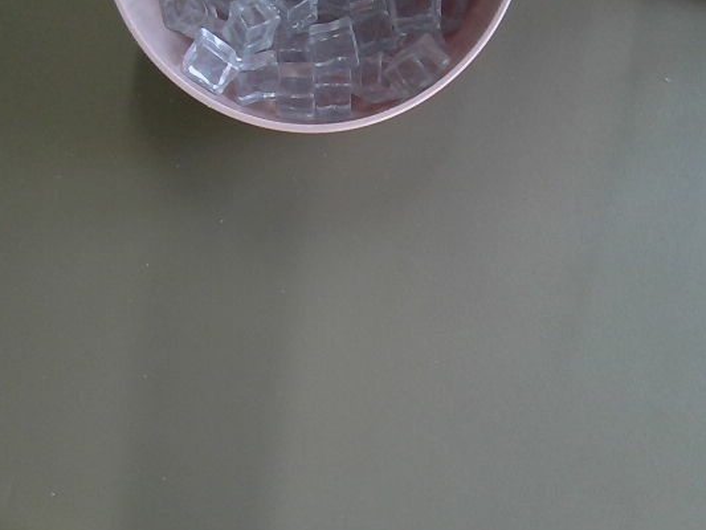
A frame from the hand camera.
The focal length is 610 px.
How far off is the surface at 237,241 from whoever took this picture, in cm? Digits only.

38.0

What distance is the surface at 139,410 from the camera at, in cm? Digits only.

38.2

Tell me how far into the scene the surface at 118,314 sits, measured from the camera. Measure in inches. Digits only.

15.0

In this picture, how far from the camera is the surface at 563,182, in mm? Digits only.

381

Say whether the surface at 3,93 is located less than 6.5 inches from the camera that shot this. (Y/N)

N

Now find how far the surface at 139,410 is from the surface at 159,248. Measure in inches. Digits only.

4.0

